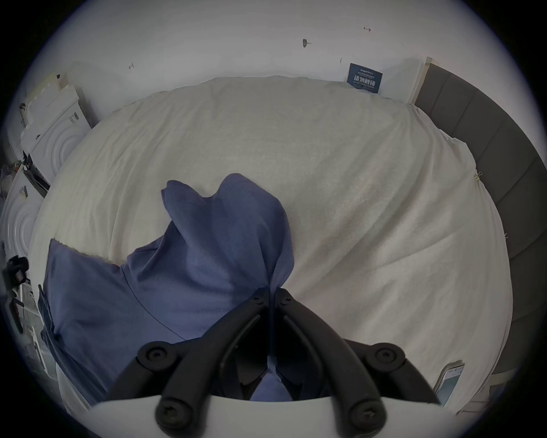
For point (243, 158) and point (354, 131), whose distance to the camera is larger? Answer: Point (354, 131).
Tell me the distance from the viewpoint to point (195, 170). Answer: 7.9 in.
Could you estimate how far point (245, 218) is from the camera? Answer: 5.8 in.
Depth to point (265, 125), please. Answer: 10.1 in.
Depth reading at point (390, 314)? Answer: 4.4 in.
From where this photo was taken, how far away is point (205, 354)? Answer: 1.7 in.
